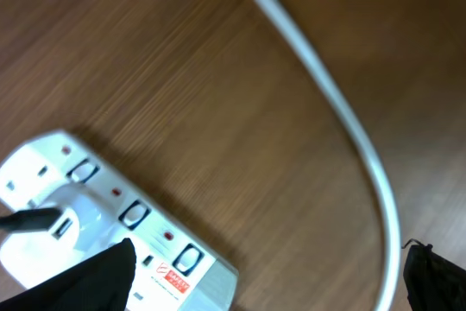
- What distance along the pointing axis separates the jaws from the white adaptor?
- around 4.5 inches
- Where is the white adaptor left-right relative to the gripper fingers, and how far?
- left: 6.5 inches
